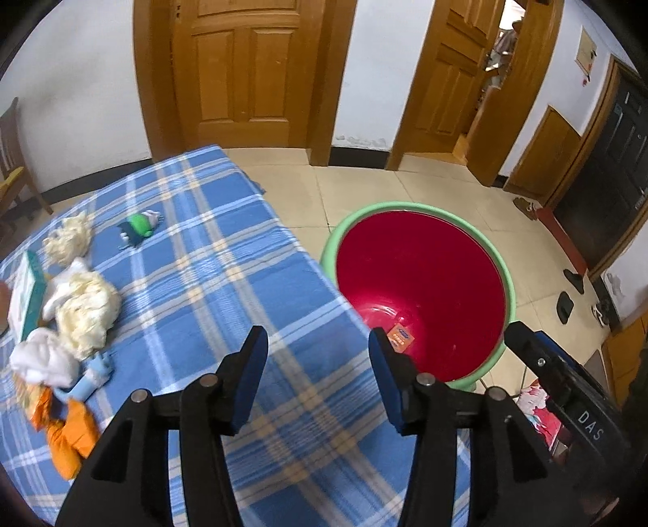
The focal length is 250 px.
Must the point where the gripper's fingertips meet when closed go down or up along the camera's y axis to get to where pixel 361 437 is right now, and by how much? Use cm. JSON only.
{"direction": "down", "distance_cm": 7.8}

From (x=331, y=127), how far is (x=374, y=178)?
373mm

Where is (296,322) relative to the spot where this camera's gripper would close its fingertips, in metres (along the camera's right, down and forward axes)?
(-0.018, 0.005, 0.051)

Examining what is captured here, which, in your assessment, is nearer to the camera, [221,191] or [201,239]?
[201,239]

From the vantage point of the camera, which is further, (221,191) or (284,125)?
(284,125)

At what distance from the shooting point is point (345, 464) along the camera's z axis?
0.408 feet

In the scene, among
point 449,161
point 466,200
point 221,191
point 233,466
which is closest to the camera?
point 233,466

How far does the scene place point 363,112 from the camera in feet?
3.48

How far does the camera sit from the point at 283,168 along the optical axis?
1.25 metres

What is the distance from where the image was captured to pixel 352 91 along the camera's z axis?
959 millimetres

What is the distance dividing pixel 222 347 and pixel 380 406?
0.12m

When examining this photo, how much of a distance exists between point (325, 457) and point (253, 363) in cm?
9.5

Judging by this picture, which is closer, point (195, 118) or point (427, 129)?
point (195, 118)

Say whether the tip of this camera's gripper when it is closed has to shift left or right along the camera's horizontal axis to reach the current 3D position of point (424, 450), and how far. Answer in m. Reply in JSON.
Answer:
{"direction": "right", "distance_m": 0.026}

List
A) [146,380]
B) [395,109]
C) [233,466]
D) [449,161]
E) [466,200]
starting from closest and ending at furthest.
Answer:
[233,466] → [146,380] → [395,109] → [466,200] → [449,161]

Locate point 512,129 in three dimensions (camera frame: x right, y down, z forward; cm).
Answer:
(136.6, -98.7, 116.3)

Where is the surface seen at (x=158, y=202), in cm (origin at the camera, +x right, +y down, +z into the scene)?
(-19.1, -7.9, 24.1)

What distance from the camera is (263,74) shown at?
3.240ft

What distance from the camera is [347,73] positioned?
2.881 ft

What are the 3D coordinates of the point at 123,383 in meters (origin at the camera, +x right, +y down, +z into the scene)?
(-0.149, 0.086, 0.128)

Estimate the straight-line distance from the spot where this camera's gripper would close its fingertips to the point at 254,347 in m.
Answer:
0.04

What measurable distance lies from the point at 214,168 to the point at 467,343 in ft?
1.39

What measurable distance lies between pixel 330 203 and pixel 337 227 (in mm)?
892

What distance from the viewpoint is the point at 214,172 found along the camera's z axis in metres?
0.28

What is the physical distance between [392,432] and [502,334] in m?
0.18

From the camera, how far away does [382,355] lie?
0.09m

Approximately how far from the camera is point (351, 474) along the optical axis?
4.72 inches
